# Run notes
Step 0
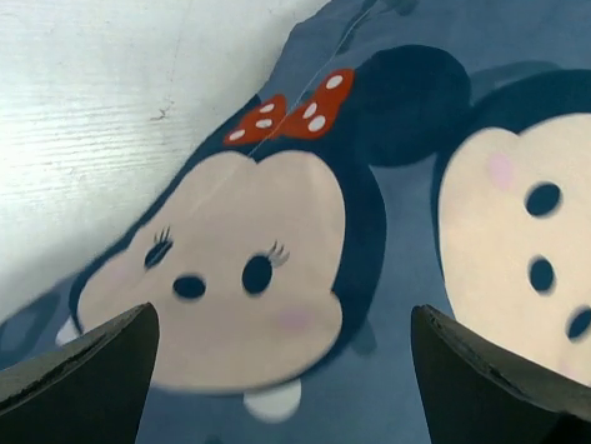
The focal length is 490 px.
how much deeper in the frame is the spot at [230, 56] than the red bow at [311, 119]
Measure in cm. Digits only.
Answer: 10.3
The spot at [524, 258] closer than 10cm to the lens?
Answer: nope
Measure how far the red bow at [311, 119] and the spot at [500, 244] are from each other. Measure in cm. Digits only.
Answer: 11.4
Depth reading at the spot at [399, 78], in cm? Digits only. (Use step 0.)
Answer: 25.6
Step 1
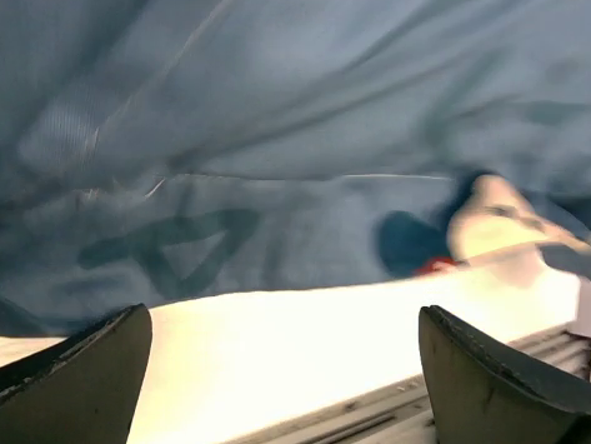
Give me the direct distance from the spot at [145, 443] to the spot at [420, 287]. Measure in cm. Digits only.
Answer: 26.8
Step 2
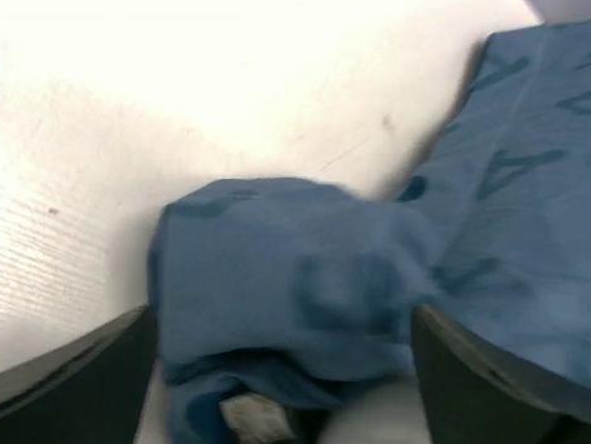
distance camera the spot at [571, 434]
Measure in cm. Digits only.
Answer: 6.1
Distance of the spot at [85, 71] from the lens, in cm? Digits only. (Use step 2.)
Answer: 26.5
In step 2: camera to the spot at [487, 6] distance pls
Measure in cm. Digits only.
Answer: 52.0
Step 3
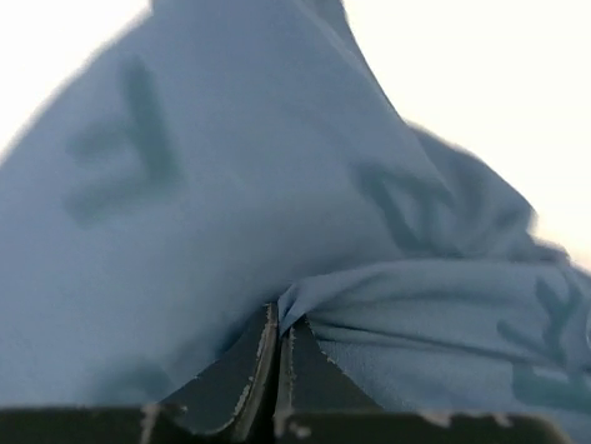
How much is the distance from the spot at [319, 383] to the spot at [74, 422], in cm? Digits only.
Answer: 5.8
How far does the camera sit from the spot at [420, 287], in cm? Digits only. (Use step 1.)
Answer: 44.3
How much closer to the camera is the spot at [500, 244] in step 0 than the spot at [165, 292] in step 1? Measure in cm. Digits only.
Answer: 4.2
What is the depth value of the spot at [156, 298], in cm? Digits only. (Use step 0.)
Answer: 22.6
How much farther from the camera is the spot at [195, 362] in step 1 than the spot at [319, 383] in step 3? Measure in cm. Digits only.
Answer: 21.2
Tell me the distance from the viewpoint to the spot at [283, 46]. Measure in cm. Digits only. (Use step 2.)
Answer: 34.9
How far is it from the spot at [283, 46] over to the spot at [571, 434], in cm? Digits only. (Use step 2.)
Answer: 32.7
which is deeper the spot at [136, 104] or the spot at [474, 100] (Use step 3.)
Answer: spot at [474, 100]
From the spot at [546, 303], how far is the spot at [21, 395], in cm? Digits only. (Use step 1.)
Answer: 67.4
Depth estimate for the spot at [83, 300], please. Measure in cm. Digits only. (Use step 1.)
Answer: 23.3
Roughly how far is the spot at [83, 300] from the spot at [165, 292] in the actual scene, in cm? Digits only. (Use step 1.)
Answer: 4.3
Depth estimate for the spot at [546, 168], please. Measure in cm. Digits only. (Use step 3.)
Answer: 34.9
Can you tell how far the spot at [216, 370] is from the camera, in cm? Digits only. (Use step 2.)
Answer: 24.0
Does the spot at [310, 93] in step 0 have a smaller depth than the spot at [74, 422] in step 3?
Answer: nope
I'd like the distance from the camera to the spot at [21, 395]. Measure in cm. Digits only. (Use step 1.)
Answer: 8.1
